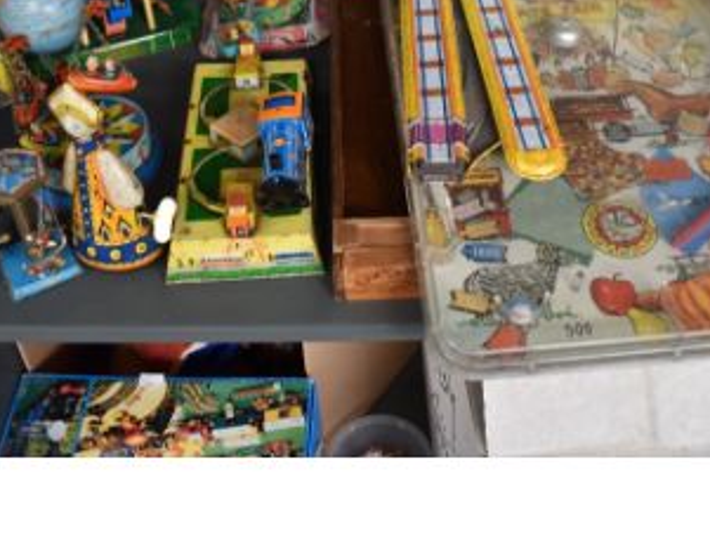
What does the toy train box at (161, 418) measure lengthwise? Answer in metres.

0.28 m

please estimate depth for the toy train box at (161, 418)
Answer in metres.

1.33 m

